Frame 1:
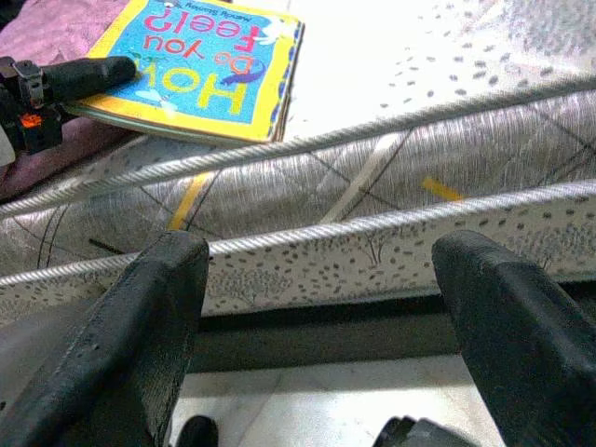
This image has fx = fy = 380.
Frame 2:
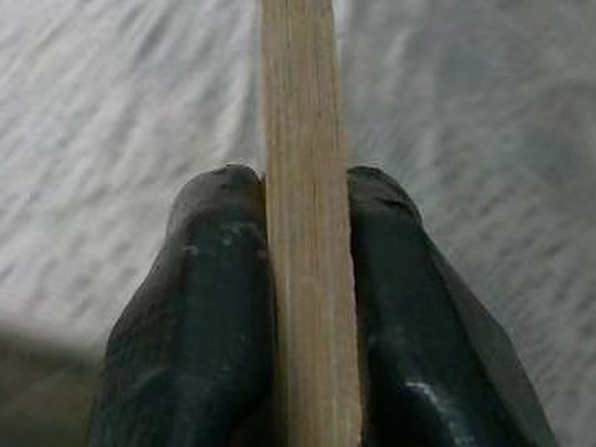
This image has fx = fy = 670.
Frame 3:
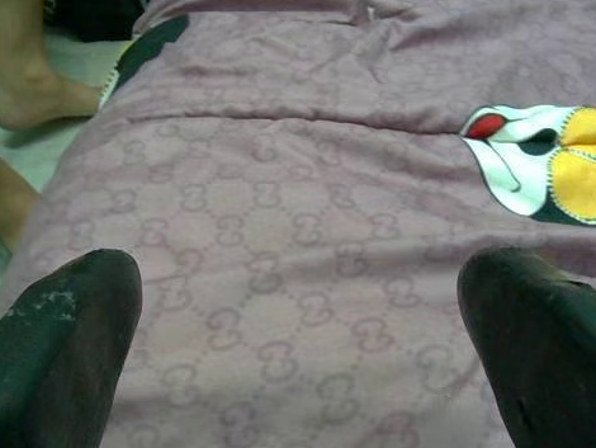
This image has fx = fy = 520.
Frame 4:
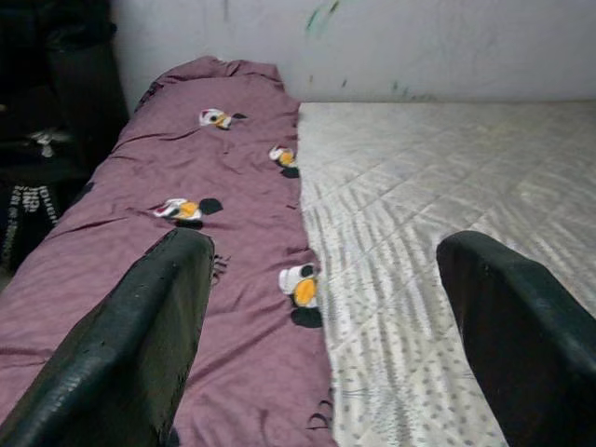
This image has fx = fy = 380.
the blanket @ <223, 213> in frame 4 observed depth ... 76 cm
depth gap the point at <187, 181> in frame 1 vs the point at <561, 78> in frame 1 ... 6 cm
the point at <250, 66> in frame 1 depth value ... 34 cm
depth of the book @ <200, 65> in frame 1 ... 33 cm
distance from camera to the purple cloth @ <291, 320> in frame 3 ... 19 cm
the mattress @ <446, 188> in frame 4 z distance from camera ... 88 cm
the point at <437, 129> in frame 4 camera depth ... 118 cm
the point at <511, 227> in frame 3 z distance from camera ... 24 cm
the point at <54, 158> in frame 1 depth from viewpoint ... 34 cm
